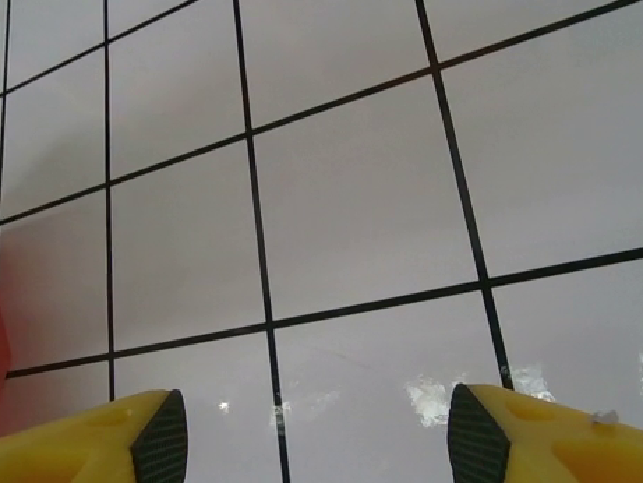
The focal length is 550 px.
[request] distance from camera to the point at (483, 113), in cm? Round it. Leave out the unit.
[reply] 24
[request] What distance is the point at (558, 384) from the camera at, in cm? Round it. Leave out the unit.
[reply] 21
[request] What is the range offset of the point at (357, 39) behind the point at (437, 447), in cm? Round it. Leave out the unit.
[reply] 5
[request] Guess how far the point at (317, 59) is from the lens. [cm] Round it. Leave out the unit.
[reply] 28
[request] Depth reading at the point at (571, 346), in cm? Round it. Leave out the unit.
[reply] 21
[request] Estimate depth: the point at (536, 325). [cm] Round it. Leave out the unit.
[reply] 21
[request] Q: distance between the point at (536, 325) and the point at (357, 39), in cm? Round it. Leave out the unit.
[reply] 16
